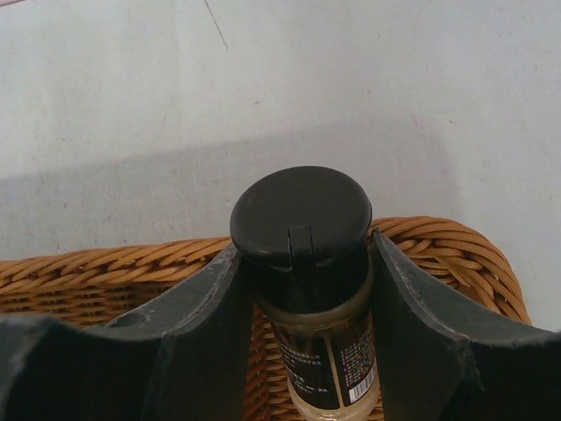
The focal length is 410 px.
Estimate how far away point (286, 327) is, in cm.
11.8
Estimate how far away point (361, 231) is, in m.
0.11
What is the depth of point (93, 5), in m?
0.28
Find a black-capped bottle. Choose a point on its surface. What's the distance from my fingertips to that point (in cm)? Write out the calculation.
Where the fingertips would meet: at (313, 241), depth ≈ 14.9 cm
Black-capped bottle: at (299, 224), depth ≈ 11.0 cm
Ahead = object depth - fingertip depth = 11.0 - 14.9 = -3.9 cm
Right of the fingertips ≈ -0.4 cm
Down from the fingertips ≈ -0.9 cm
Distance = √(ahead² + right² + down²) = √((-3.9)² + (-0.4)² + (-0.9)²) = 4.0 cm
